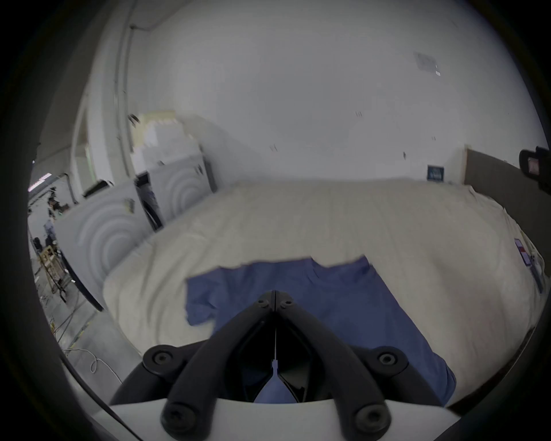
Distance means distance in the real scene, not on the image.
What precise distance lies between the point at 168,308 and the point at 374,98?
4.816ft

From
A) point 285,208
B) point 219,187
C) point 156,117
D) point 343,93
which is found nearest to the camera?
point 285,208

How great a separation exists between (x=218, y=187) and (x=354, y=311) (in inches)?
58.45

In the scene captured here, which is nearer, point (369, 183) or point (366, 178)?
point (369, 183)

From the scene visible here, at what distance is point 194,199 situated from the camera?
1163 millimetres

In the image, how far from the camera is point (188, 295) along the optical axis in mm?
348

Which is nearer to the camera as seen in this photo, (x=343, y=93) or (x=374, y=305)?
(x=374, y=305)

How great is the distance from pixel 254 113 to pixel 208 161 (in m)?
0.618

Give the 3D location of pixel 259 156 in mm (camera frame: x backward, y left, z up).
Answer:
(-1210, 128, 511)

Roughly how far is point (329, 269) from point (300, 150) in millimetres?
965

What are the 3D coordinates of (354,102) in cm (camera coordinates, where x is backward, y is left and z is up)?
(-81.5, -52.5, 79.0)

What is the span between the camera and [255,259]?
0.442 metres

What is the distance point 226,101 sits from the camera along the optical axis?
1049 millimetres

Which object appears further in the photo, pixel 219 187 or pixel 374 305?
pixel 219 187

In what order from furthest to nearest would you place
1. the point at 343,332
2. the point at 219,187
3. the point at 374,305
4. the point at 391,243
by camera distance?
1. the point at 219,187
2. the point at 391,243
3. the point at 374,305
4. the point at 343,332

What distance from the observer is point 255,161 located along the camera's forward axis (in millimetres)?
1244

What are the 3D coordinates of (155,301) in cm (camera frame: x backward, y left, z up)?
(-33.1, 33.1, -22.2)

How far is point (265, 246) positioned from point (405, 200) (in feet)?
2.228

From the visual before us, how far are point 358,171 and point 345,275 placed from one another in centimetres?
94.9

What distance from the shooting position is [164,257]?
514mm

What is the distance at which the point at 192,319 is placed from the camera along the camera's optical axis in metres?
0.287

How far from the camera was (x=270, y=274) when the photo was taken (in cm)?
38.7

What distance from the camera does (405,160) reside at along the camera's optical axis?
87.0 cm
